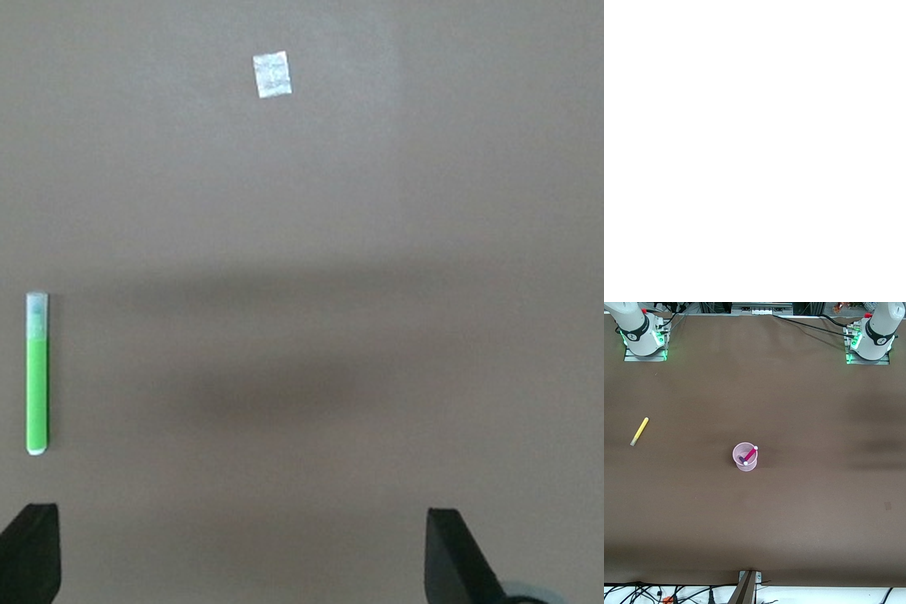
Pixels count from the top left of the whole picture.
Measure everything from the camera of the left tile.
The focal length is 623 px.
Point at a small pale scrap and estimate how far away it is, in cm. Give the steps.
Location: (274, 76)
Opposite edges: (269, 53), (275, 97)
Span in pixels = √((275 - 269)² + (97 - 53)²) = 44 px
Actual span ≈ 3.1 cm
Distance = focal length × actual span / span in pixels = 623 × 3.1 / 44 = 43.9 cm
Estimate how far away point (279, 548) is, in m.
0.522
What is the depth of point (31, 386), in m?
0.488
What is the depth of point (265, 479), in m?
0.510
